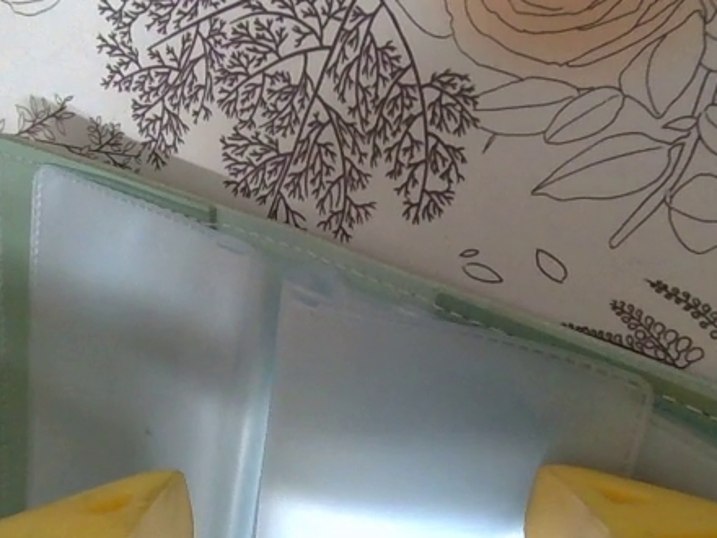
The estimated depth of point (297, 343) from the camera is 11.0 centimetres.
The estimated depth of point (227, 105) from the camera is 11.3 centimetres.
The estimated depth of point (491, 308) from the camera is 9.4 centimetres.
The estimated depth of point (504, 328) from the camera is 9.4 centimetres.
The estimated depth of point (439, 251) from the camera is 9.8 centimetres.
